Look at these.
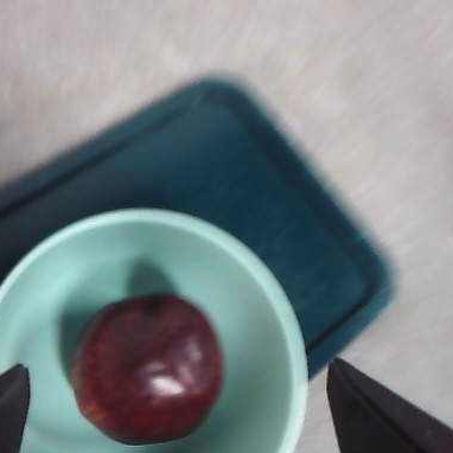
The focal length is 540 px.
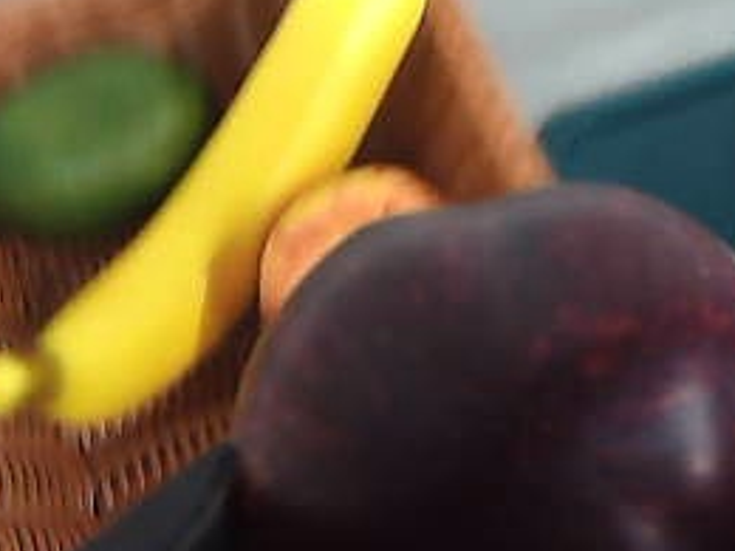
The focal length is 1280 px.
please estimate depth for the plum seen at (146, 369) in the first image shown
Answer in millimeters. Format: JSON {"estimate_mm": 207}
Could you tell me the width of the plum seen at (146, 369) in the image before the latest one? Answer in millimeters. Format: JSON {"estimate_mm": 62}
